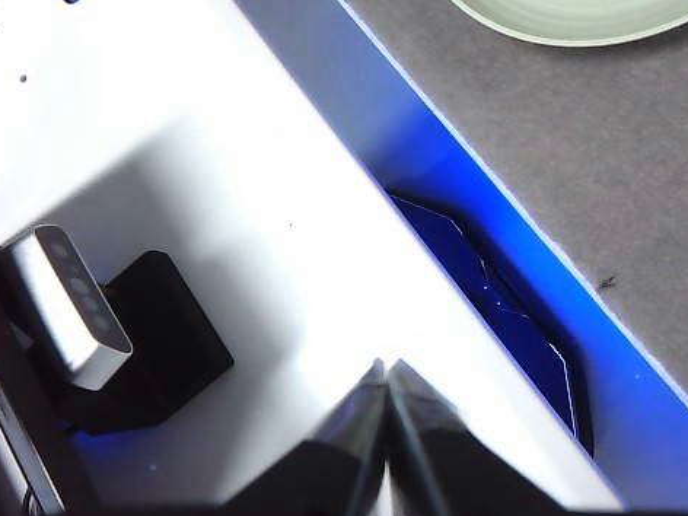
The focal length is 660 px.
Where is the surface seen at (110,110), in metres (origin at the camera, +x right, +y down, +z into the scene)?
(-0.148, -0.094, 0.430)

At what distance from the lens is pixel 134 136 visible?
421 mm

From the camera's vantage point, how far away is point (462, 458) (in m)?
0.091

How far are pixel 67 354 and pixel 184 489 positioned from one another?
0.443ft

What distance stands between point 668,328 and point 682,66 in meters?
0.128

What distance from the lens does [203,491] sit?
0.378m

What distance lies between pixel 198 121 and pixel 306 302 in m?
0.133

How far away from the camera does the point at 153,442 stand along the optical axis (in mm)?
393

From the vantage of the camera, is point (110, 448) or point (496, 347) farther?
point (110, 448)

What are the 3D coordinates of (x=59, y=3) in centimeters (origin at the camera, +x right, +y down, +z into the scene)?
(-19.0, -17.0, 45.4)

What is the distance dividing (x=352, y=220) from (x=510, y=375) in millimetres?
118

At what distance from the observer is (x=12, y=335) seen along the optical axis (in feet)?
0.915

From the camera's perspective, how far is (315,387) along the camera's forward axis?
1.177 ft

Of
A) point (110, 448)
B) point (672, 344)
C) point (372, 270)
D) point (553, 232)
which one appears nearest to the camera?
point (672, 344)

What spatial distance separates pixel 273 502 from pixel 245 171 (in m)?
0.324

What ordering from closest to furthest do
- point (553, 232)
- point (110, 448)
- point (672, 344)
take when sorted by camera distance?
point (672, 344) < point (553, 232) < point (110, 448)

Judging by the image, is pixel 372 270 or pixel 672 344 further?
pixel 372 270

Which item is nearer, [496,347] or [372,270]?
[496,347]

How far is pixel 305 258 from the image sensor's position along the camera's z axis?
0.369 metres

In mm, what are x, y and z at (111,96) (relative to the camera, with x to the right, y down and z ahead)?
(-147, -103, 431)

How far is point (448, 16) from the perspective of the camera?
0.359 meters

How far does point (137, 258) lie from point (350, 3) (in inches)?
7.58

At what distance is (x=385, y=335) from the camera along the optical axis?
0.347 meters
